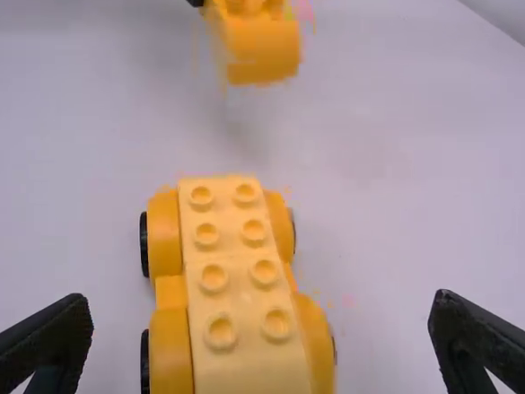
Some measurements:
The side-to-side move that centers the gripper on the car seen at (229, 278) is 0.4 inches to the left.
